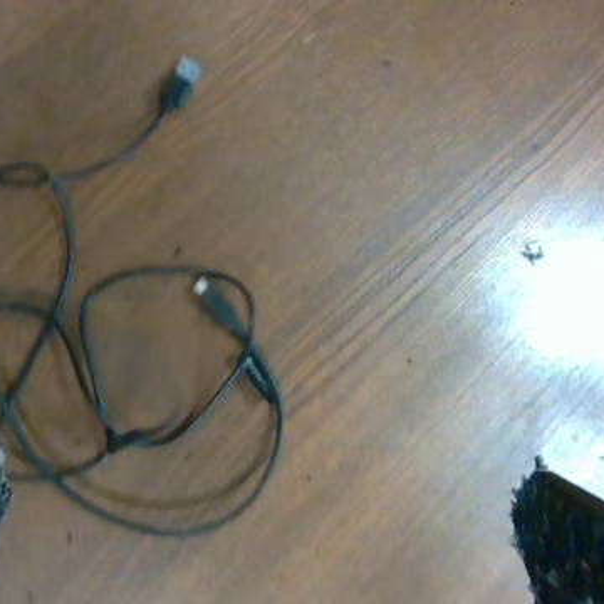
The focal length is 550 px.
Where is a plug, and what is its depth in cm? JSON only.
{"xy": [185, 76], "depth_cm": 32.6}
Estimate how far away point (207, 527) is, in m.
0.32
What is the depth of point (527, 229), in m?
0.37
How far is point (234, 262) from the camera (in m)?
0.33
